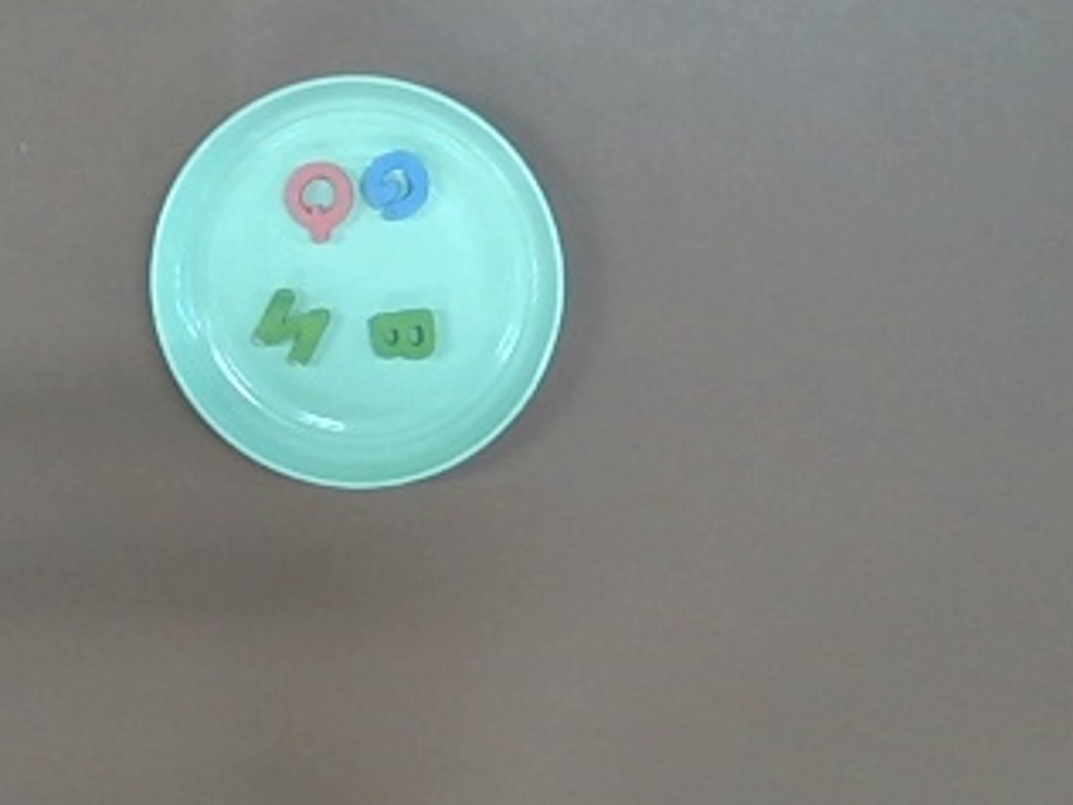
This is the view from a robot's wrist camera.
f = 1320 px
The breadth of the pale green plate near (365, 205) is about 198 millimetres.
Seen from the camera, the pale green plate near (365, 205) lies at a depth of 643 millimetres.
